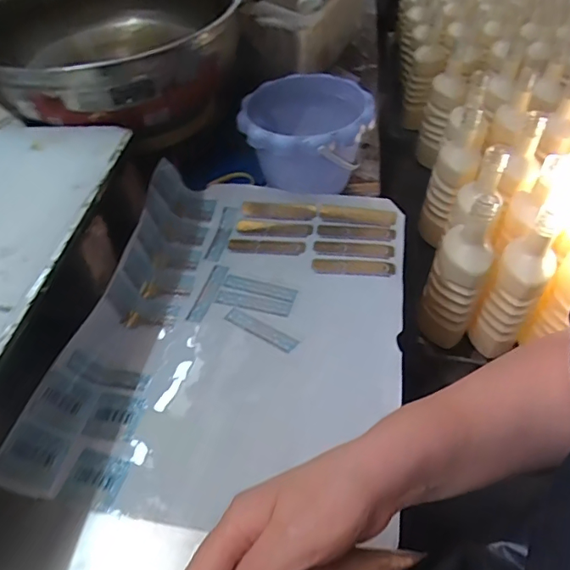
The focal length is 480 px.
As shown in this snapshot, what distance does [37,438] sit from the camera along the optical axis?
1.337ft

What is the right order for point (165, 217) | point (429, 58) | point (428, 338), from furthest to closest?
point (429, 58), point (428, 338), point (165, 217)

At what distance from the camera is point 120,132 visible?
48.8cm

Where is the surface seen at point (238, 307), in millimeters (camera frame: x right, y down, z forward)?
(-49, 24, 508)

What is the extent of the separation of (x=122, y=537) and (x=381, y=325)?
29.5cm

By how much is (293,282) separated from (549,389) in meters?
0.276

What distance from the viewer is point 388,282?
1.722 feet

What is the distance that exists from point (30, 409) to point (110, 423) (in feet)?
0.220

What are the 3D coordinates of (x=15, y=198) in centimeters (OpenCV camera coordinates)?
(-25.5, -8.2, 45.5)

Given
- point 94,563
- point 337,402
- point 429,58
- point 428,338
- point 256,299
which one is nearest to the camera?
point 94,563

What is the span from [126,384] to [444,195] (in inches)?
24.23

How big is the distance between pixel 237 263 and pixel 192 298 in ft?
0.219

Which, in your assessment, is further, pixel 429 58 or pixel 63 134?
pixel 429 58

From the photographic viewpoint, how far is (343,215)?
582 millimetres

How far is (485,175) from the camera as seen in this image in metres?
0.678

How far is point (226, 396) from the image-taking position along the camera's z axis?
444 millimetres

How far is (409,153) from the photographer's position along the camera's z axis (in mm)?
1276

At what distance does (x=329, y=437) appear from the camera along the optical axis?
442mm

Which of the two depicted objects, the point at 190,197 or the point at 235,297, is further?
the point at 190,197

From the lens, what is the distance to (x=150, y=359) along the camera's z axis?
476 millimetres

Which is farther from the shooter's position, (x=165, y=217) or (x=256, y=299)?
(x=165, y=217)

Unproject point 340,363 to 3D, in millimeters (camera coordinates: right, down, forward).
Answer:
(53, 75, 461)

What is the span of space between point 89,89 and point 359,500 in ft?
1.482
